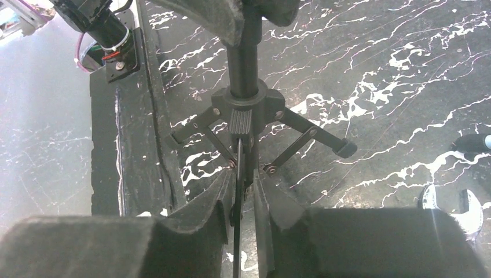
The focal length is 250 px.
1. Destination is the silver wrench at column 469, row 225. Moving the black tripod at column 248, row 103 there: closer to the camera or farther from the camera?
closer
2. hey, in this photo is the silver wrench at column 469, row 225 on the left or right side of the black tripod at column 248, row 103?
right
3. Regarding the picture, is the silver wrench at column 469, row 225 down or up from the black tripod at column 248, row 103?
down
